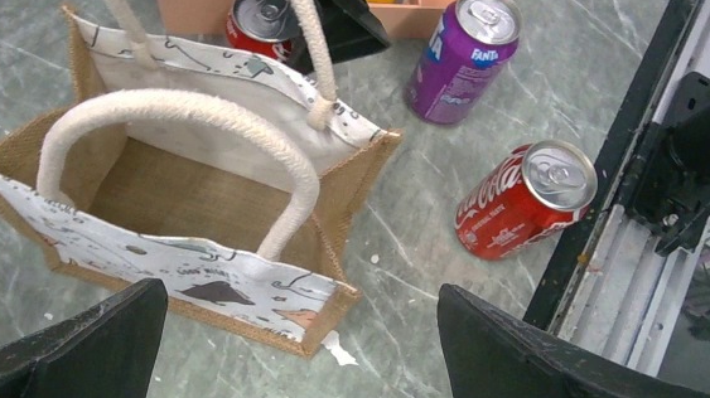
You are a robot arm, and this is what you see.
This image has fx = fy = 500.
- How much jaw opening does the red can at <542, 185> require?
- About 2.4 in
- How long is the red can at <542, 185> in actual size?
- About 4.5 in
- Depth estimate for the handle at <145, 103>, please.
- About 6.6 in
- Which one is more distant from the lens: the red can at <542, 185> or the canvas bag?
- The canvas bag
